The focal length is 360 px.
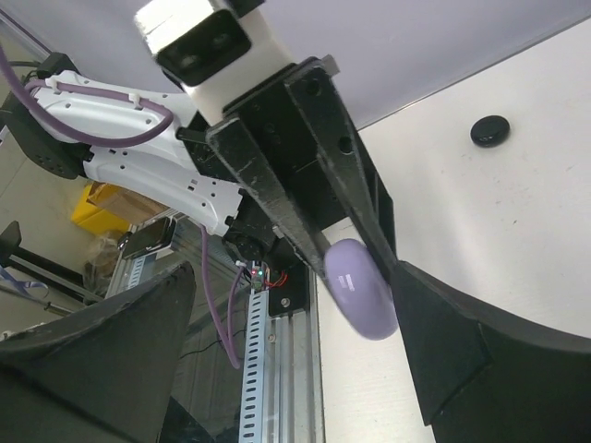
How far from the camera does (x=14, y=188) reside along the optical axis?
214.6 centimetres

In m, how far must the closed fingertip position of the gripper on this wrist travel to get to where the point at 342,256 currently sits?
0.03

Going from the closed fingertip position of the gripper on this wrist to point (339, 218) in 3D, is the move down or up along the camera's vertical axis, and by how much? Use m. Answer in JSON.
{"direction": "up", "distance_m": 0.021}

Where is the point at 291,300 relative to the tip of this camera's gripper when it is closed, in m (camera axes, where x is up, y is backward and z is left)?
(-0.097, -0.390, 0.007)

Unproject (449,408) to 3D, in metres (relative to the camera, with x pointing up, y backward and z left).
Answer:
(-0.049, -0.094, -0.040)

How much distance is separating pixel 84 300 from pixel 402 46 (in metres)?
2.21

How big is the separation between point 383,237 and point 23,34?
0.69 metres

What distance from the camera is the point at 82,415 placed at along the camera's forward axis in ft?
0.23

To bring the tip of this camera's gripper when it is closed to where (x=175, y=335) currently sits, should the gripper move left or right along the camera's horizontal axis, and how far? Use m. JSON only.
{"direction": "left", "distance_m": 0.040}

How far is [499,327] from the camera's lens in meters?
0.08

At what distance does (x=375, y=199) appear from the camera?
0.20 metres

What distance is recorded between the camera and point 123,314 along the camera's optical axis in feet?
0.29

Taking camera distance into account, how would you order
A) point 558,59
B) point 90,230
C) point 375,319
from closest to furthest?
point 375,319 < point 558,59 < point 90,230

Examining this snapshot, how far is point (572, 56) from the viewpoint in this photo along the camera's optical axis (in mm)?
499

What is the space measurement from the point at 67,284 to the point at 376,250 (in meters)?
2.33

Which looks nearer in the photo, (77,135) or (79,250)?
(77,135)

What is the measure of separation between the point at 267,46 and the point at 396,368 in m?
0.36

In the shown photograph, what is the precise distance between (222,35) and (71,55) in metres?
0.59

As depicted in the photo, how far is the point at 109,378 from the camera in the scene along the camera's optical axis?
0.264ft

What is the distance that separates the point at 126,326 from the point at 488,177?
19.37 inches

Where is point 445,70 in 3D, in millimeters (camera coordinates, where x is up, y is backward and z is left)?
(290, -673, -281)

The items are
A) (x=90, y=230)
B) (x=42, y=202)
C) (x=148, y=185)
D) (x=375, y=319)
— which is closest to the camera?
(x=375, y=319)

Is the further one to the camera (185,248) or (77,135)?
(185,248)

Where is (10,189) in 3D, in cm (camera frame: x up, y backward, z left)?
(20.6, -212.3, 171.0)

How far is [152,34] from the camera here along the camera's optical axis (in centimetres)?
15.5

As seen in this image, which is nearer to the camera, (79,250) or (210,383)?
(210,383)

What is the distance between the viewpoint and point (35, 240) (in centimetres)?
216.3
